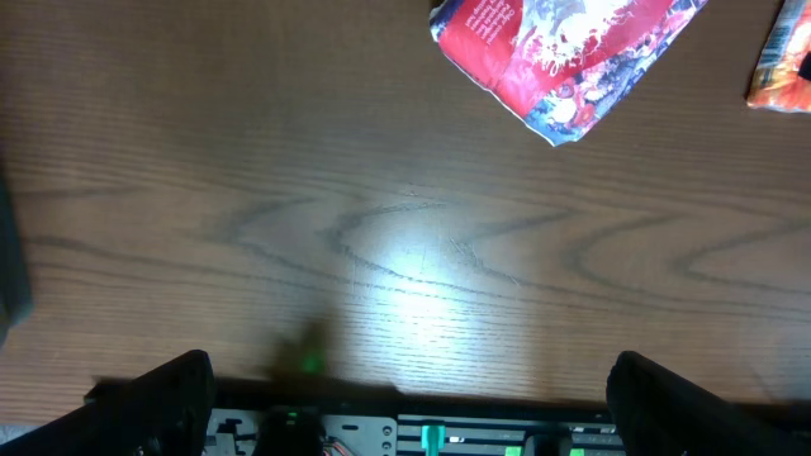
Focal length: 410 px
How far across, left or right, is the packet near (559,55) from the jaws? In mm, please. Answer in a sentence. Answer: The side-to-side move that centers the gripper on the packet near (559,55) is 92 mm to the right.
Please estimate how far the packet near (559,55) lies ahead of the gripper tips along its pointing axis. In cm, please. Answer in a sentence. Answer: The approach-axis offset between the TCP and the packet near (559,55) is 19.9 cm.
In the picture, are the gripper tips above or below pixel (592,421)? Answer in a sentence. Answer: In the picture, the gripper tips are above pixel (592,421).
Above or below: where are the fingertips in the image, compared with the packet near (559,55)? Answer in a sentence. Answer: The fingertips appear below the packet near (559,55) in the image.
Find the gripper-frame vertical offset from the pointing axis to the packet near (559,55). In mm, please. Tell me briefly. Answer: Go 58 mm up.
